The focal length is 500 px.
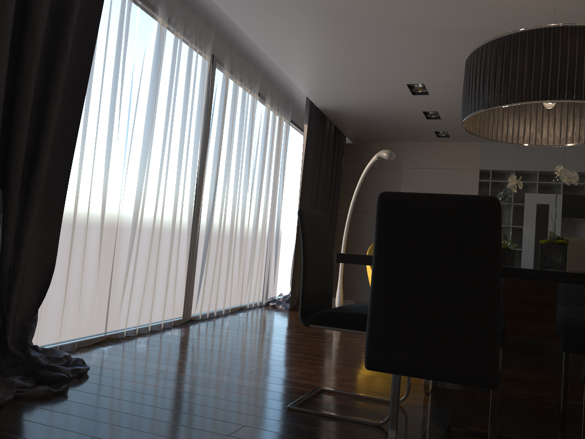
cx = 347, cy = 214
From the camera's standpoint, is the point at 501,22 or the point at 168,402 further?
the point at 501,22

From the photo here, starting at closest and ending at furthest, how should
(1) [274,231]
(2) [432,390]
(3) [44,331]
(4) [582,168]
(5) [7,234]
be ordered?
(2) [432,390]
(5) [7,234]
(3) [44,331]
(1) [274,231]
(4) [582,168]

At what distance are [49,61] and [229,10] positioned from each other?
1.50 m

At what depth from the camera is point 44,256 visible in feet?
8.90

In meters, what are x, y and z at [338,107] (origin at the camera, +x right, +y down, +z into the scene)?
(-0.11, -1.31, 6.14)

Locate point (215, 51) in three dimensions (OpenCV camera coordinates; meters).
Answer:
(-1.23, -1.52, 4.69)

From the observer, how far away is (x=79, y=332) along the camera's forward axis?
10.6 ft

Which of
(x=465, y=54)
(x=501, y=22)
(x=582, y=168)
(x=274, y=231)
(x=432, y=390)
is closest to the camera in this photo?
(x=432, y=390)

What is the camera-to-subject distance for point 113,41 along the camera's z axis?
3331 millimetres

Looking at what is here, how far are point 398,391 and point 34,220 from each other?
2.01 m

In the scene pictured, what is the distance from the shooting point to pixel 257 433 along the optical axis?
6.74 feet

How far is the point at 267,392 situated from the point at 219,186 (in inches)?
107

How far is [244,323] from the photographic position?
4.77m

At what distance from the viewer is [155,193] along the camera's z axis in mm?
3861

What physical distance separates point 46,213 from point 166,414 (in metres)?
1.34

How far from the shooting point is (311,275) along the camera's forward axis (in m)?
2.46

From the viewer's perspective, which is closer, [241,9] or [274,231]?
[241,9]

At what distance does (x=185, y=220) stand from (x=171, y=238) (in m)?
0.28

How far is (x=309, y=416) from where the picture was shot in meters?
2.31

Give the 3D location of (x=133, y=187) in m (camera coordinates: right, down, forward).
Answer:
(-1.55, -0.19, 3.63)

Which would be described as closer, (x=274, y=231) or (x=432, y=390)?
(x=432, y=390)

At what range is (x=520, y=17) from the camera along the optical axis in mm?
3537

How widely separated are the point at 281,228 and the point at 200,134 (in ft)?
7.98
